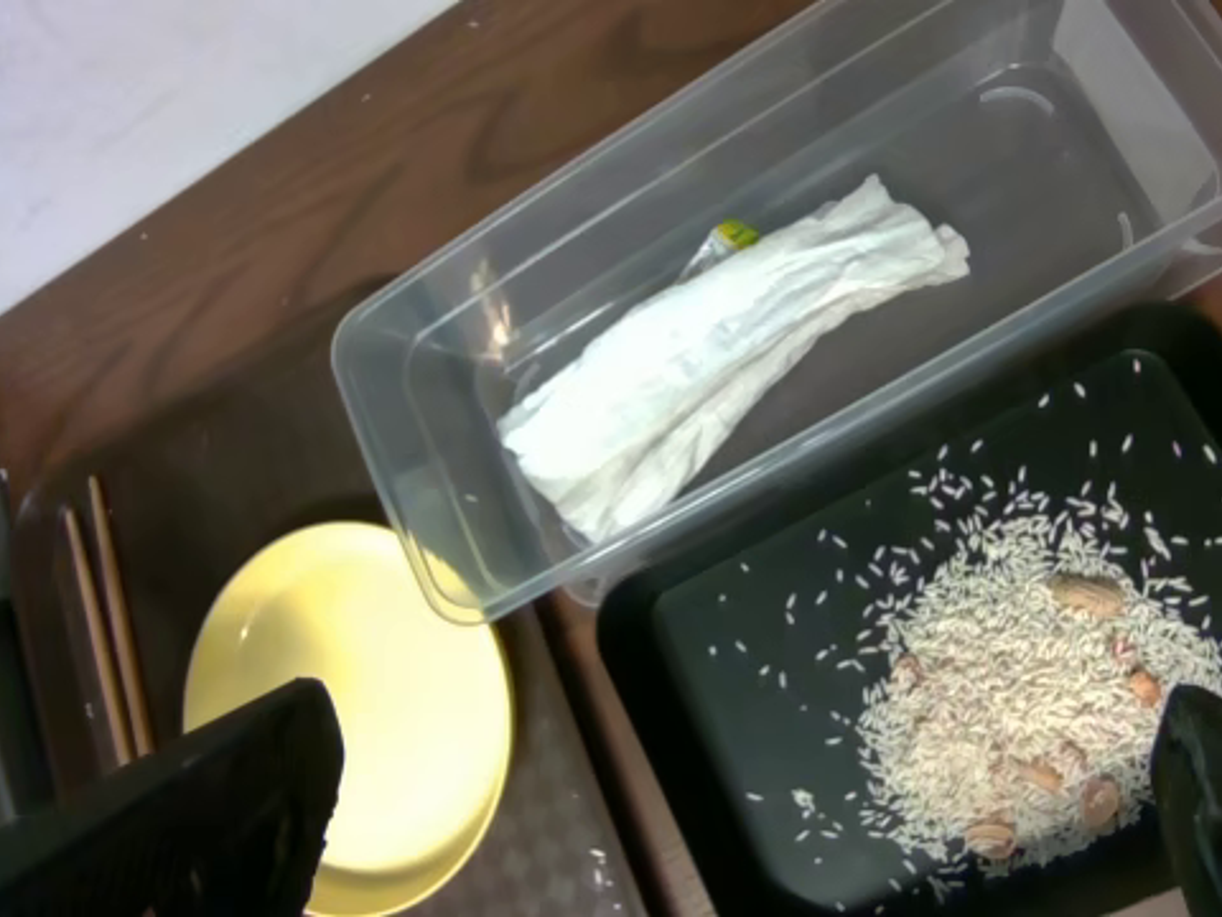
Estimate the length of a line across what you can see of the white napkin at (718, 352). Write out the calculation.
True span ≈ 19.5 cm
Edges: (540, 490), (909, 206)
Span in pixels = √((909 − 540)² + (490 − 206)²) = 466 px
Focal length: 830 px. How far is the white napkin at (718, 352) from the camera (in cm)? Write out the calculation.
Depth = focal length × true span / span in pixels = 830 × 19.5 / 466 = 34.7 cm
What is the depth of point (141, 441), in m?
0.47
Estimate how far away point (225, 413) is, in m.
0.45
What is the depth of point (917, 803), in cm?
34.1
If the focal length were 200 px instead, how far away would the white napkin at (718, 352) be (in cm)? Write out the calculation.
Depth = focal length × true span / span in pixels = 200 × 19.5 / 466 = 8.4 cm
